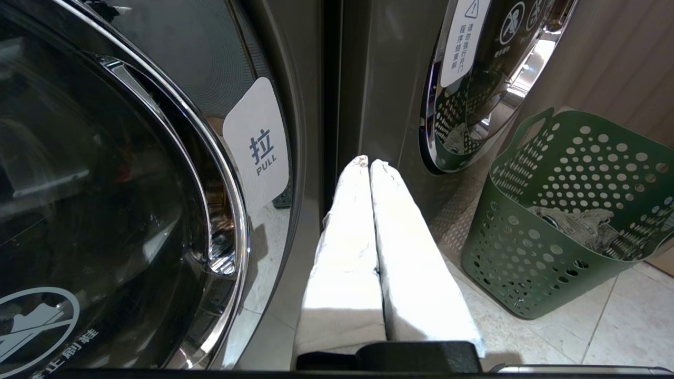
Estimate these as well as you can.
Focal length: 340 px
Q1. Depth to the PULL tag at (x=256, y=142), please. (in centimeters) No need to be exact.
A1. ~23 cm

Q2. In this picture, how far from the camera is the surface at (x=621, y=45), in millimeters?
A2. ~1105 mm

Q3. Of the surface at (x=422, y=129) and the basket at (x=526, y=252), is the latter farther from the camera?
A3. yes

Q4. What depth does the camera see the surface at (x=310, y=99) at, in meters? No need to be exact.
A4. ~0.28 m

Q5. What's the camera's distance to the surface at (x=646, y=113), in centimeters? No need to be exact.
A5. ~116 cm

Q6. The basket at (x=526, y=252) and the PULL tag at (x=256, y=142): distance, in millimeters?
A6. ~577 mm

